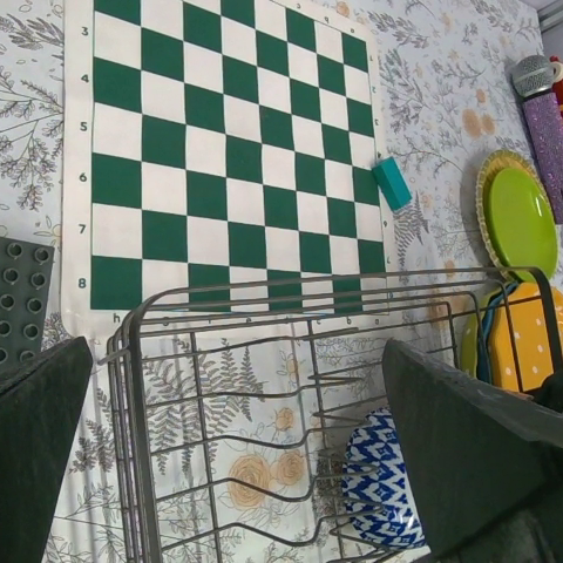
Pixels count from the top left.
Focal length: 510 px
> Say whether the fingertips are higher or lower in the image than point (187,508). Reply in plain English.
In the image, the fingertips appear higher than point (187,508).
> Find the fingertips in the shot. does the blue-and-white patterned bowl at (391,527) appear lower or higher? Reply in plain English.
In the shot, the blue-and-white patterned bowl at (391,527) appears lower than the fingertips.
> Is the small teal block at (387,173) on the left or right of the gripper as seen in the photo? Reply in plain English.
Relative to the gripper, the small teal block at (387,173) is on the right.
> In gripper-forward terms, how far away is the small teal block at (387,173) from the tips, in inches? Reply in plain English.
In the pointing direction, the distance still to close between the jaws and the small teal block at (387,173) is 13.1 inches.
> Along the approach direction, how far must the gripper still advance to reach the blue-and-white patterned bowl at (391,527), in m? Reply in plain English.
Measured along the approach axis, the fingertips are short of the blue-and-white patterned bowl at (391,527) by 0.023 meters.
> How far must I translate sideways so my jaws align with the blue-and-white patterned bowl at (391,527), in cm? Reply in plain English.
Lining my fingers up with the blue-and-white patterned bowl at (391,527) takes a sideways move of 11.7 centimeters right.
